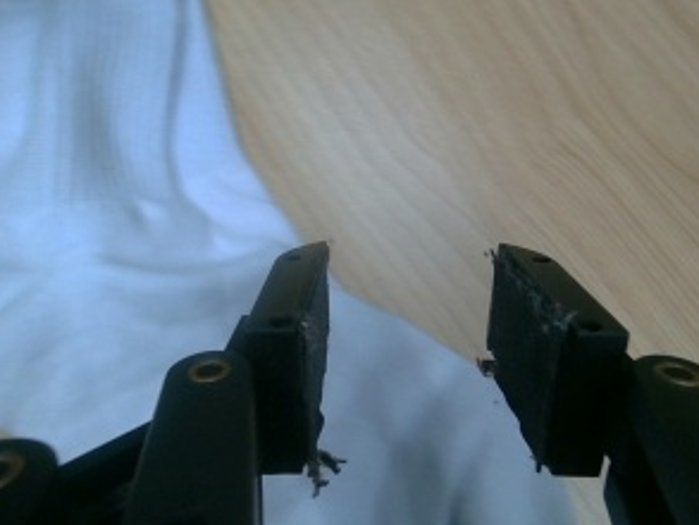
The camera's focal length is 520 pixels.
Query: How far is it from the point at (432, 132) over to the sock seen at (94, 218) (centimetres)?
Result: ~12.0 centimetres
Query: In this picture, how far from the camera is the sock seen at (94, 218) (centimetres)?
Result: It's 16.6 centimetres away.
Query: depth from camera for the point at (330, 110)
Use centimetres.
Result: Somewhere near 19.1 centimetres.
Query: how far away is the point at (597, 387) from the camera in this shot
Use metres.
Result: I'd say 0.073 metres.
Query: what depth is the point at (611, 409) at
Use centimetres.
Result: I'd estimate 7.3 centimetres.
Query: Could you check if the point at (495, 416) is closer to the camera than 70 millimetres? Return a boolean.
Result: false
